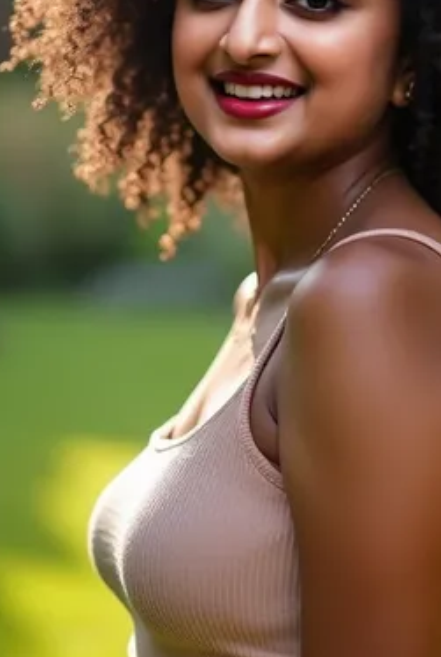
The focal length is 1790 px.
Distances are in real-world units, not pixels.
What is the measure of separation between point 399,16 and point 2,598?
4.15 m

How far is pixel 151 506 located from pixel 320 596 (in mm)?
263

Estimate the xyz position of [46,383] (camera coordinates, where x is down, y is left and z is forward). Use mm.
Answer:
(315, 994, 10306)

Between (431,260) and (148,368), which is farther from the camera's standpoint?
(148,368)

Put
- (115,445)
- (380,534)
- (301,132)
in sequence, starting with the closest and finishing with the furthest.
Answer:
(380,534), (301,132), (115,445)

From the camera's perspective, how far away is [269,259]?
2154 mm

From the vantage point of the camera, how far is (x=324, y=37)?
1.92 metres

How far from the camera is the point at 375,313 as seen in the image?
1.66m

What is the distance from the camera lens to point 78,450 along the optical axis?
27.2ft

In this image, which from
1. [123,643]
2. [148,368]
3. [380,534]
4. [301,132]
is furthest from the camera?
[148,368]

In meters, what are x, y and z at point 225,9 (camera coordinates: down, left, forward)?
(-0.36, -0.01, 1.99)

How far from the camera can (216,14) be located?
199 centimetres

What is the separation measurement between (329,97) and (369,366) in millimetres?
422

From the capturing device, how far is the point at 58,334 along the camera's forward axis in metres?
12.4

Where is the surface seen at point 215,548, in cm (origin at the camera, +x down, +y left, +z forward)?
(22, 0, 179)

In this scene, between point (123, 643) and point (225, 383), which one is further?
point (123, 643)

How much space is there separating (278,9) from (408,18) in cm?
16

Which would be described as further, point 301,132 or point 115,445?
point 115,445

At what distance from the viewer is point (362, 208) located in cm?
196

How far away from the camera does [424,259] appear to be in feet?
5.75

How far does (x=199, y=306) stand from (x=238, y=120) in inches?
486

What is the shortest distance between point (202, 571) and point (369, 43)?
0.60 m

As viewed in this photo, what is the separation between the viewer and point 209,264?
48.3 ft
